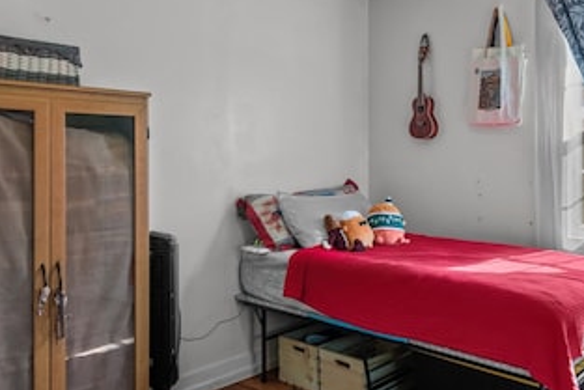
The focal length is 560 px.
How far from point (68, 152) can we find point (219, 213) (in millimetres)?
1104

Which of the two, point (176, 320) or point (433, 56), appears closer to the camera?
point (176, 320)

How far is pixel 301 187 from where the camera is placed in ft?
12.5

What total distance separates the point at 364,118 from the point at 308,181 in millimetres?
740

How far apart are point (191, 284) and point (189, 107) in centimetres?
101

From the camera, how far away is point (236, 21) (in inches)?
135

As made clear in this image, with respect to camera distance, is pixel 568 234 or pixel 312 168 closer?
pixel 568 234

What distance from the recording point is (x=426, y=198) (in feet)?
12.5

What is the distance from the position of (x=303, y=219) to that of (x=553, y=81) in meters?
1.69

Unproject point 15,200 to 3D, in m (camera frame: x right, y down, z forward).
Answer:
(-1.07, 0.01, 2.39)

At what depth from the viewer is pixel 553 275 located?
2.37 meters

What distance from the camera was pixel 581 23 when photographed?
2.81 metres

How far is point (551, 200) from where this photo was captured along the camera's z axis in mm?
3084

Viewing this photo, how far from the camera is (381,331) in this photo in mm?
2609

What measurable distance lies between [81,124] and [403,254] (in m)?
1.68

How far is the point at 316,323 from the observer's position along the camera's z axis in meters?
3.68

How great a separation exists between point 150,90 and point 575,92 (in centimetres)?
239

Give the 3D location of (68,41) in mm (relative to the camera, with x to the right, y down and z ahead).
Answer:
(-1064, -752, 2829)

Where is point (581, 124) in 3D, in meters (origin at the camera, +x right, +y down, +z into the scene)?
(1.67, -0.41, 2.99)

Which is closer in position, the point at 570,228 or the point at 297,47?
the point at 570,228

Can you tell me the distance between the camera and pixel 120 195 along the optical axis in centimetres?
265
